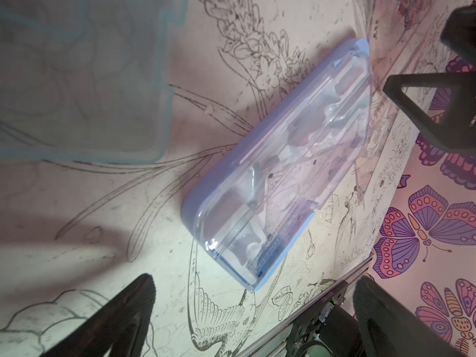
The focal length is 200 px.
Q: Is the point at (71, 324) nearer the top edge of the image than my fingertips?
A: No.
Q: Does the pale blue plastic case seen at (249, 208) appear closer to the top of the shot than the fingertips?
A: Yes.
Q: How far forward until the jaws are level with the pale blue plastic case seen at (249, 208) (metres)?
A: That'd be 0.051 metres.
